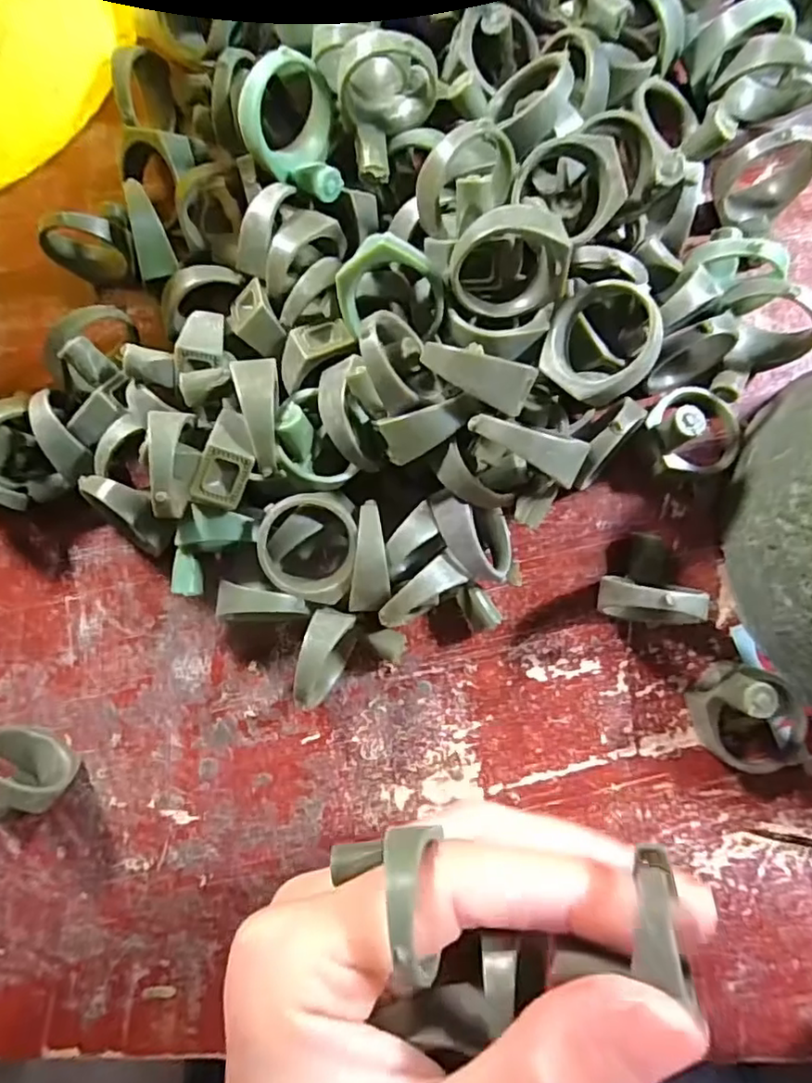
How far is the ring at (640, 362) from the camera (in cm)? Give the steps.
Edge pixels: (601, 280), (601, 405)
Actual span ≈ 3.0 cm
Span in pixels = 405 - 280 = 125 px
Focal length ≈ 590 px
Distance = focal length · actual span / span in pixels = 590 · 3.0 / 125 = 14.2 cm
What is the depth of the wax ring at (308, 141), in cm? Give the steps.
Edge pixels: (285, 45), (308, 193)
Actual span ≈ 3.9 cm
Span in pixels = √((308 - 285)² + (193 - 45)²) = 150 px
Distance = focal length · actual span / span in pixels = 590 · 3.9 / 150 = 15.3 cm
